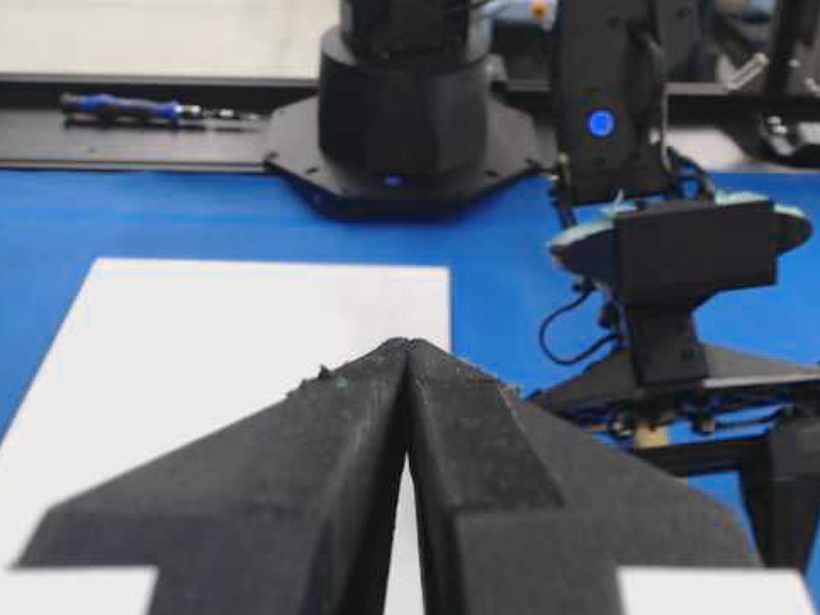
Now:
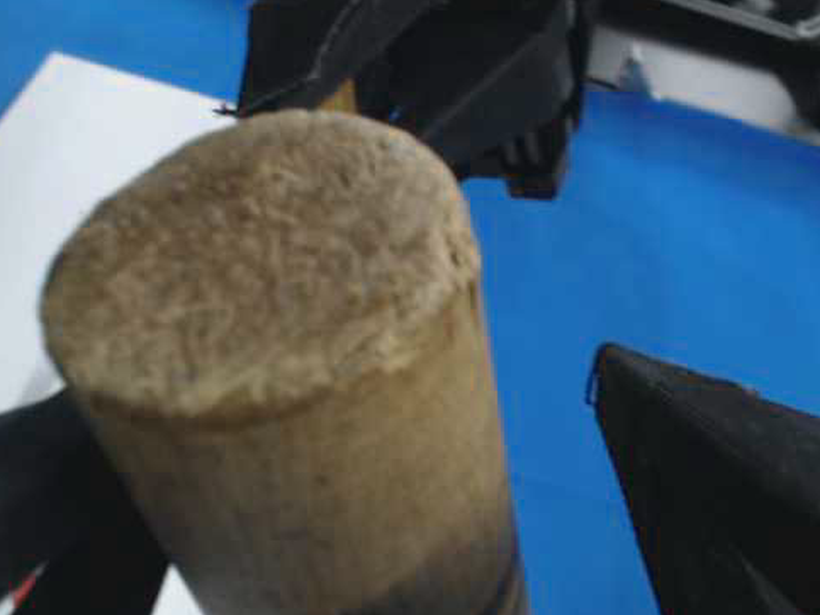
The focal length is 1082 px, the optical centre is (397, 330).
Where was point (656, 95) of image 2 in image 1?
hidden
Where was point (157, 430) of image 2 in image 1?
on the gripper
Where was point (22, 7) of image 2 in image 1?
[63, 232]
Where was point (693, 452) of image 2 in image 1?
on the gripper
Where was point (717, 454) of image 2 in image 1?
on the gripper
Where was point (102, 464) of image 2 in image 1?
on the gripper
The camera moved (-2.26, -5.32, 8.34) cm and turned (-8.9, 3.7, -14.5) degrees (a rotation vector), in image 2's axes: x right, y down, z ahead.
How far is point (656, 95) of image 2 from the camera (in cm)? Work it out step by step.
Match in image 1: hidden, so can't triangulate
Depth by eye ≈ 70.4 cm
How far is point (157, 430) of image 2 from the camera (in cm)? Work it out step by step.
Match in image 1: it moves with the camera, so can't triangulate
Depth by eye ≈ 8.5 cm
